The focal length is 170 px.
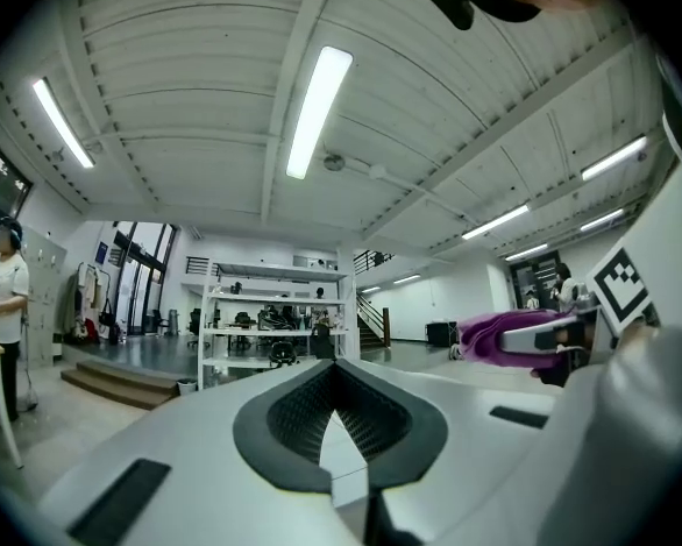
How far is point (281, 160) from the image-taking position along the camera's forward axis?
5.706ft

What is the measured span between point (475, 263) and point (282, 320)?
5.033m

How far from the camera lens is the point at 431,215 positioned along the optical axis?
289.7 cm

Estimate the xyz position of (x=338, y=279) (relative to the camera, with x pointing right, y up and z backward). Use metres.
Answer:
(-0.048, -0.116, -2.928)

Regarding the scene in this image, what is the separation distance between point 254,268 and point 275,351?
110.9 cm

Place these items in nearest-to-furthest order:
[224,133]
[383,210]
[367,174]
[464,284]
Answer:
[224,133] < [367,174] < [383,210] < [464,284]

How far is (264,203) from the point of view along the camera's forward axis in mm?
2152

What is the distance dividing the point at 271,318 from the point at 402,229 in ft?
9.471

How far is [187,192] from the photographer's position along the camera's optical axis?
1914 millimetres

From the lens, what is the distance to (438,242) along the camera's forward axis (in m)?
3.980

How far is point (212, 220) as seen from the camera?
7.760 ft

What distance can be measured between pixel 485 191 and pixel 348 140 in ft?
7.251

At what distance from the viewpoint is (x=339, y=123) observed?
1370 mm

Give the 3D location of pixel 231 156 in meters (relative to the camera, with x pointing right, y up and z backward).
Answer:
(-1.214, 1.318, -1.548)

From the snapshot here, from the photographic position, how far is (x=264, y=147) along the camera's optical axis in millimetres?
1519

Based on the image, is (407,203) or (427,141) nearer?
(427,141)

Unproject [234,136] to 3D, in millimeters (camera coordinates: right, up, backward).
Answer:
(-1038, 1367, -1311)

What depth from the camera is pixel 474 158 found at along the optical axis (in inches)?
57.60

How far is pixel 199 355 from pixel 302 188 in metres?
2.429

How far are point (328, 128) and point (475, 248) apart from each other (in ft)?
15.622

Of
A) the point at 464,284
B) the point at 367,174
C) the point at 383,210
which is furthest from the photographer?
the point at 464,284

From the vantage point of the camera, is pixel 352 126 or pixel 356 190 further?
pixel 356 190
